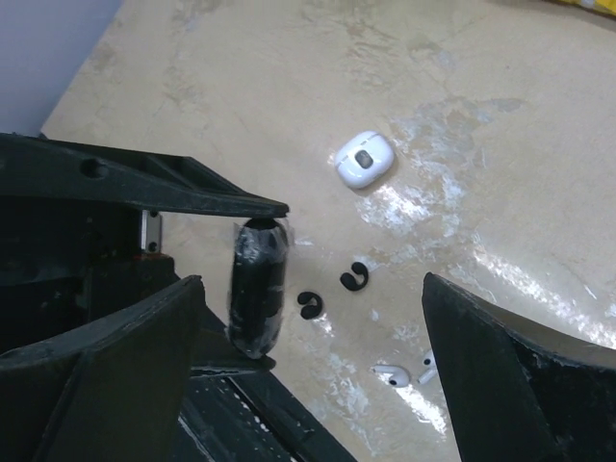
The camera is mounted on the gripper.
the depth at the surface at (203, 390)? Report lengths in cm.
39cm.

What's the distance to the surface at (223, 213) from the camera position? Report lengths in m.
0.16m.

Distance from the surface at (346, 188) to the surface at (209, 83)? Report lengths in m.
0.24m.

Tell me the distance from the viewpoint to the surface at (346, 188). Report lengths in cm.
37cm.

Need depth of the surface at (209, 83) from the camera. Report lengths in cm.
47cm.

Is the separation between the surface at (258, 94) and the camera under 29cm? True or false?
False.

